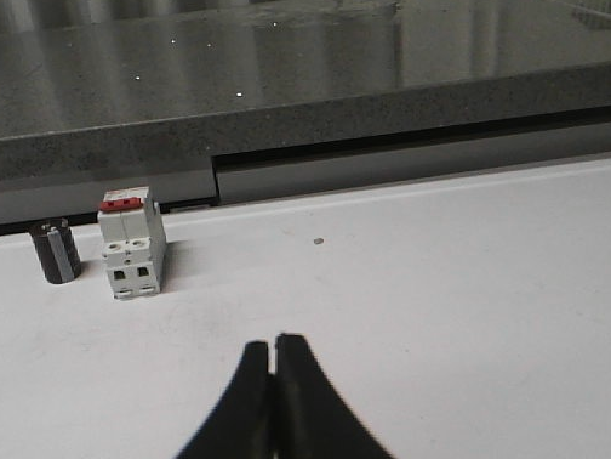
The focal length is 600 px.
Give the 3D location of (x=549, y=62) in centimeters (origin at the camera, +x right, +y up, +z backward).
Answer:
(21.9, 15.0, -55.3)

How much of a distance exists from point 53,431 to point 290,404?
30.8 cm

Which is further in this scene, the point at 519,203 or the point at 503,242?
the point at 519,203

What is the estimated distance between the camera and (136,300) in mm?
452

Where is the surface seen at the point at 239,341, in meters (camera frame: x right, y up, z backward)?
(-0.044, -0.075, -0.400)

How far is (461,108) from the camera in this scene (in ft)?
1.772

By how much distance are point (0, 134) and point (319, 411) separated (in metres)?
0.520

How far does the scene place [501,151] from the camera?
1.928ft

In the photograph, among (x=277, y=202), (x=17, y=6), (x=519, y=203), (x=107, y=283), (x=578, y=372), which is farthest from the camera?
(x=17, y=6)

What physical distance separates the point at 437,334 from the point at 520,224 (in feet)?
0.528

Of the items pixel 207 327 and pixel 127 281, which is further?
pixel 127 281

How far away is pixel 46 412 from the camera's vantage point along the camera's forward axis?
0.358m

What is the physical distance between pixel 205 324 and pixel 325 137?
211mm

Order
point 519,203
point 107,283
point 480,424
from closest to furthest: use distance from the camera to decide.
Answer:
point 480,424, point 107,283, point 519,203

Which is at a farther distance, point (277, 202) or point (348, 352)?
point (277, 202)

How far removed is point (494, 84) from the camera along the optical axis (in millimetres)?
533

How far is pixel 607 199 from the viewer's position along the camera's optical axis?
52.5cm

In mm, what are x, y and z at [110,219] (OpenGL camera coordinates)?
(-144, 8, -436)

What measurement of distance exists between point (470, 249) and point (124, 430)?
28.6 cm

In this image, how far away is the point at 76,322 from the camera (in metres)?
0.433

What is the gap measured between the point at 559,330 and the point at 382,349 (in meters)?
0.110

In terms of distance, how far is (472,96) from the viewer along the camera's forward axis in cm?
53.6

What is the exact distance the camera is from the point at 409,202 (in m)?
0.549
